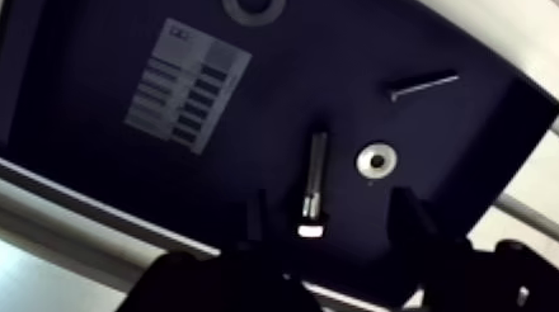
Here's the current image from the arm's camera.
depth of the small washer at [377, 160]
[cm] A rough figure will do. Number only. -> 21
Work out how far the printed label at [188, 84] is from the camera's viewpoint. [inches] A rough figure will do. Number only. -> 7
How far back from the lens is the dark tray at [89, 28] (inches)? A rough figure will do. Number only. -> 7
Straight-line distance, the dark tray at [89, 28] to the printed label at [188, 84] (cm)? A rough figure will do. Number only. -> 5
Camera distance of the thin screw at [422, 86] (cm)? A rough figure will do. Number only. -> 19
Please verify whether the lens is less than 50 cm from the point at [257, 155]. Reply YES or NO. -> YES
